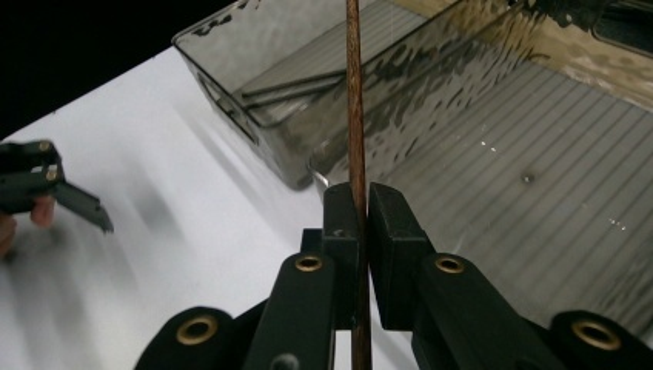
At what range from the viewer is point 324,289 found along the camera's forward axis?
0.204 feet

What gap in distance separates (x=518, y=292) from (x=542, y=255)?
3.0cm

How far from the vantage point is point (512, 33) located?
0.831 feet

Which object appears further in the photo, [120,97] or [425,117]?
[120,97]

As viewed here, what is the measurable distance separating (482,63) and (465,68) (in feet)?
0.077

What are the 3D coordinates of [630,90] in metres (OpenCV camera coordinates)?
(0.238, -0.074, 0.260)

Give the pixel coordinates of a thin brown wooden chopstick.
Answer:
(353, 93)

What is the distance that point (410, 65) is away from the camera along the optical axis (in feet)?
0.828

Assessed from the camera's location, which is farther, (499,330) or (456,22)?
(456,22)

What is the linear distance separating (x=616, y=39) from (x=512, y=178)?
137 mm

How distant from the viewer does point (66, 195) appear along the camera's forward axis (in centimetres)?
21.2

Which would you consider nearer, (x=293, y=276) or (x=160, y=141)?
(x=293, y=276)

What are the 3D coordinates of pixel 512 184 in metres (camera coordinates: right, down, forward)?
(0.133, -0.001, 0.239)

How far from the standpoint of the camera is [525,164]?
9.66 inches

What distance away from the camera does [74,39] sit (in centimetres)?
41.4

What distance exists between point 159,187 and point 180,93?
0.123 m

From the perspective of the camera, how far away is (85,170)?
324 millimetres

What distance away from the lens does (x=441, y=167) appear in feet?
0.842
